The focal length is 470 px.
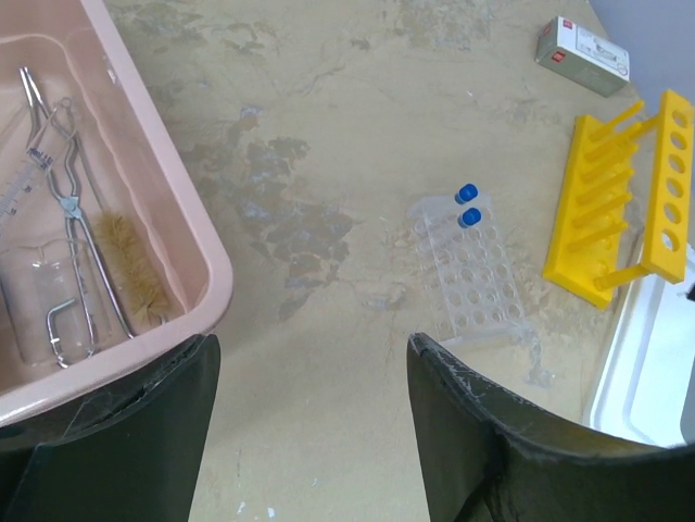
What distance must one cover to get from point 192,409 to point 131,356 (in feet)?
0.33

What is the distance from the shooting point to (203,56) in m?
0.43

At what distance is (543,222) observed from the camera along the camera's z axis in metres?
0.51

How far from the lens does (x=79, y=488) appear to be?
66mm

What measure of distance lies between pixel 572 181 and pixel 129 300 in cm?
46.9

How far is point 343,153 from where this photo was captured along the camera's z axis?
45.1 cm

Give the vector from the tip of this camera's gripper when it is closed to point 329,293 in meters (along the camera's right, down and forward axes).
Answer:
(-0.004, 0.001, 0.252)

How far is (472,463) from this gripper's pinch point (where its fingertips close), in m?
0.07

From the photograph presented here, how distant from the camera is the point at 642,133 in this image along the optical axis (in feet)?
1.68

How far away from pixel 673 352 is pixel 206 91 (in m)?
0.54

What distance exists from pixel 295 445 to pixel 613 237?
0.41m

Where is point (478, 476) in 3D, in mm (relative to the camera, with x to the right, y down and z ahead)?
(22, 36, 78)

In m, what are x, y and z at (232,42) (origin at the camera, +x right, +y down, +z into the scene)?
(-0.112, -0.212, 0.450)

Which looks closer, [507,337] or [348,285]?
[348,285]

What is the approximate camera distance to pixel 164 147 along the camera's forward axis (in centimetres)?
23.8

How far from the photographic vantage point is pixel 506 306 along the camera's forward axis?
17.77 inches

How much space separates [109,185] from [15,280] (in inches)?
3.74

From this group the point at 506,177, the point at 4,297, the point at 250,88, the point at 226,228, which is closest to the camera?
the point at 4,297

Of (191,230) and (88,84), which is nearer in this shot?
(191,230)

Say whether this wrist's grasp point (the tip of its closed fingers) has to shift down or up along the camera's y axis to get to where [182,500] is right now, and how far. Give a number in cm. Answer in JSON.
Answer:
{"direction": "down", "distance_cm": 3.2}

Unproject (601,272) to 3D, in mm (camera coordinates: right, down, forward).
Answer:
(266, 12, 494)

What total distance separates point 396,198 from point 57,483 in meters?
0.41

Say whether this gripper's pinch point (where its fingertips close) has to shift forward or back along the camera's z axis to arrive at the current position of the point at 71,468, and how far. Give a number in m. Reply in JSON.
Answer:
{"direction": "back", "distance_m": 0.084}

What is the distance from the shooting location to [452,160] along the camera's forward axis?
19.49 inches

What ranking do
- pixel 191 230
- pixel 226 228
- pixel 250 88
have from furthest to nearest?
pixel 250 88 → pixel 226 228 → pixel 191 230

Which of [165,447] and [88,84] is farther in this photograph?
[88,84]

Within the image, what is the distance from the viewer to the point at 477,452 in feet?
0.26
